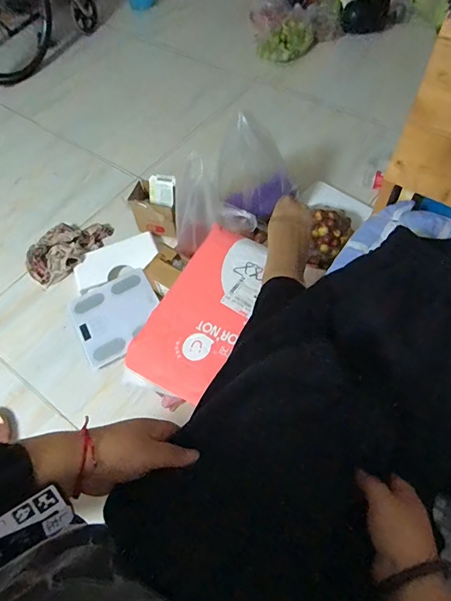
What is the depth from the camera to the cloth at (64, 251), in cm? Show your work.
Opposite edges: (39, 284), (108, 224)
Actual size across the view ≈ 30.6 cm
Apparent size = √((108 - 39)² + (284 - 224)²) = 91 px
Focal length ≈ 400 px
Distance from the camera = focal length × actual size / apparent size = 400 × 30.6 / 91 = 134.5 cm
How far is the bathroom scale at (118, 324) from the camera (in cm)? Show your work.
Opposite edges: (79, 337), (158, 298)
Actual size across the view ≈ 26.3 cm
Apparent size = √((158 - 79)² + (337 - 298)²) = 88 px
Distance from the camera = focal length × actual size / apparent size = 400 × 26.3 / 88 = 119.5 cm
